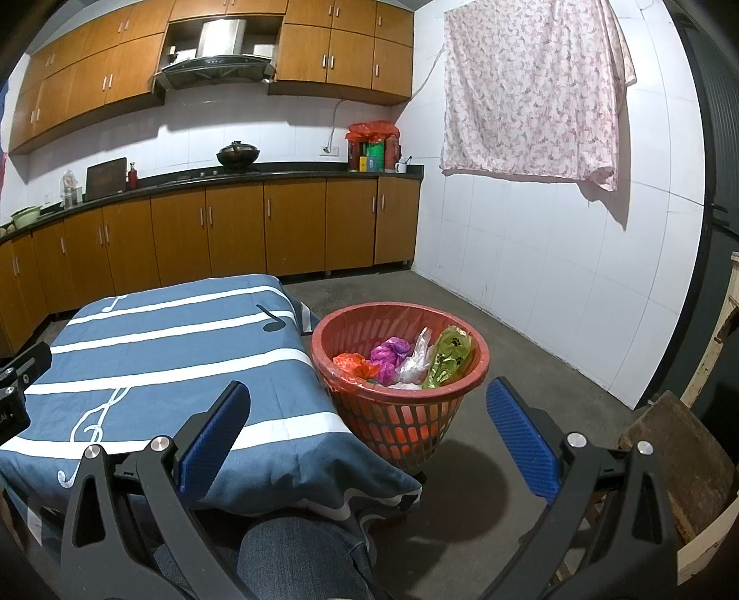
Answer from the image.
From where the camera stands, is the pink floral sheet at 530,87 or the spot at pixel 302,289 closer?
The pink floral sheet at 530,87, I think.
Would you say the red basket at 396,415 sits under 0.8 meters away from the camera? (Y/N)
Y
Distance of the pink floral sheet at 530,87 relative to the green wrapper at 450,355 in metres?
Around 1.46 meters.
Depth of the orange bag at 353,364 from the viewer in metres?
Approximately 0.45 meters.
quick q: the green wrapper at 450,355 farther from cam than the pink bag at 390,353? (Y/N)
N
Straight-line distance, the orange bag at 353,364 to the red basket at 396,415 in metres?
Just about 0.13 meters.
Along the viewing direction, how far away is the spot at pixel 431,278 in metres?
Approximately 2.12 meters.
